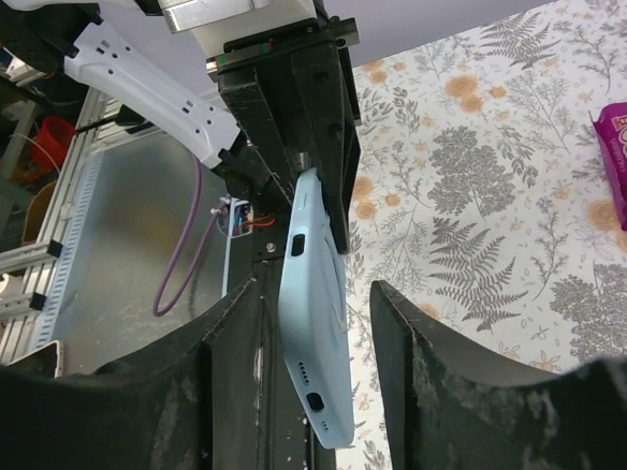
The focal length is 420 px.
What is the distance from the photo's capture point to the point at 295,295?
0.149 meters

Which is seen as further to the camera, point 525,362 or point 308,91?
point 525,362

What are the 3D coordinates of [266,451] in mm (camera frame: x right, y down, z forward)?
(-54, 251, 482)

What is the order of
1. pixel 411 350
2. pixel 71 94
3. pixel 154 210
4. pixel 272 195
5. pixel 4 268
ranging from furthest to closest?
1. pixel 71 94
2. pixel 4 268
3. pixel 154 210
4. pixel 272 195
5. pixel 411 350

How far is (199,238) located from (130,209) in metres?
0.192

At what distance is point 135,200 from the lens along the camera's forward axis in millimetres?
789

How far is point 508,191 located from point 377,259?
0.603ft

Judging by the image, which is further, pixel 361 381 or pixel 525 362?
pixel 361 381

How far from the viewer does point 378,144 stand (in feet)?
2.084

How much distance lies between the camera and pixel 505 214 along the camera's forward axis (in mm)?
511

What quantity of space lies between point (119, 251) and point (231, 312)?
2.316 feet

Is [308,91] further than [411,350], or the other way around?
[308,91]

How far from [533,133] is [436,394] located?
1.888ft

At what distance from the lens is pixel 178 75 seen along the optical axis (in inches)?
32.38

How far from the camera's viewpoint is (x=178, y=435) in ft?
0.212

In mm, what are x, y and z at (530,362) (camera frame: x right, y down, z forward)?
(224, 131, 426)

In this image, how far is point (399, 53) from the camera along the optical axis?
72.0cm

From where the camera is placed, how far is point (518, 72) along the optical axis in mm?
602

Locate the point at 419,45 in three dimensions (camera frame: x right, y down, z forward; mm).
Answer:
(192, -344, 759)

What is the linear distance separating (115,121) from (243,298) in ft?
2.929

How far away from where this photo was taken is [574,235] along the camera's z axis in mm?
468

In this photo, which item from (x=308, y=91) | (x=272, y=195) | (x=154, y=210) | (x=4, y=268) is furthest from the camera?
(x=4, y=268)

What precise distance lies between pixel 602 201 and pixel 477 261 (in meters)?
0.156
